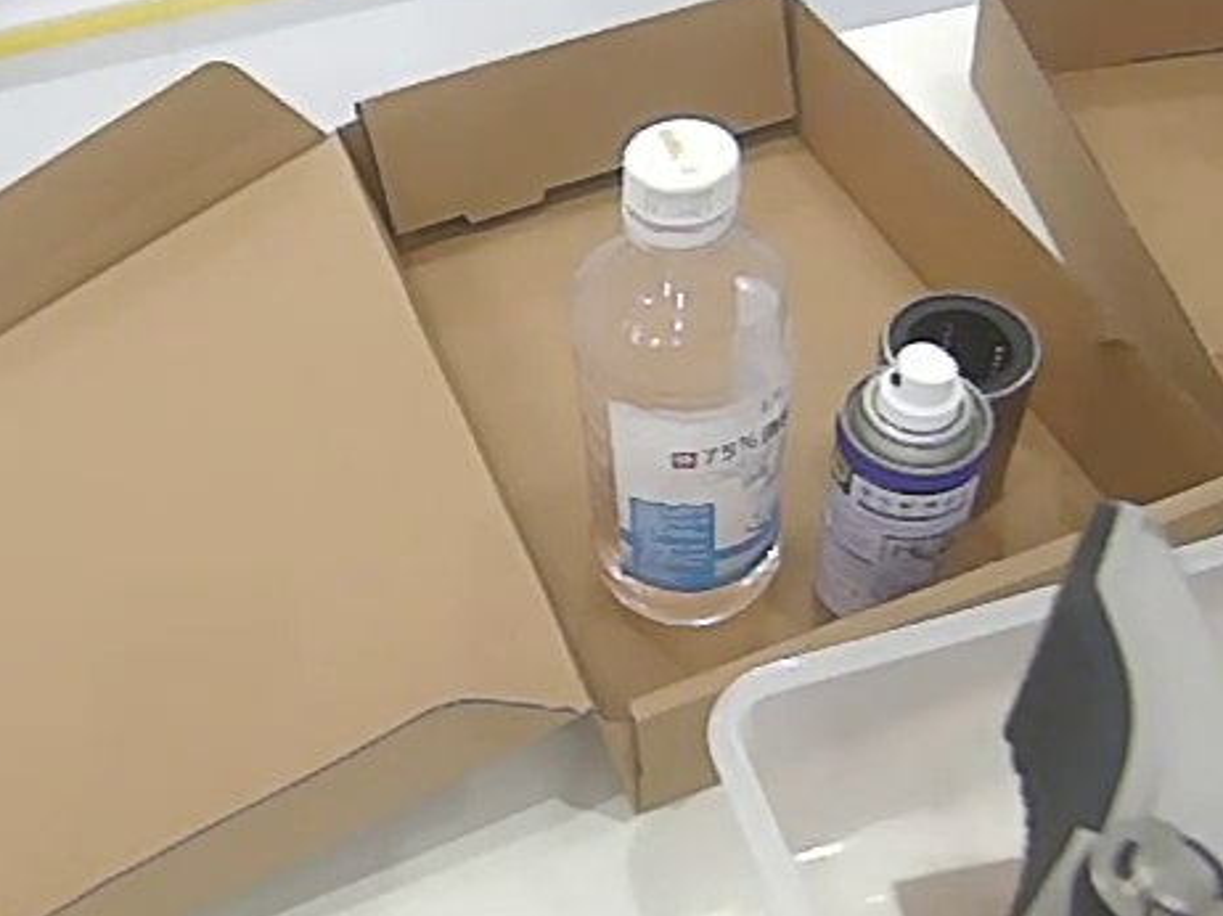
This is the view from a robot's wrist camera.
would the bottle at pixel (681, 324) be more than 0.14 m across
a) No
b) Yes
a
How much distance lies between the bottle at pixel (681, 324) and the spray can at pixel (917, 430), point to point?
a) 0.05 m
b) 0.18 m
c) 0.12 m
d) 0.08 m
d
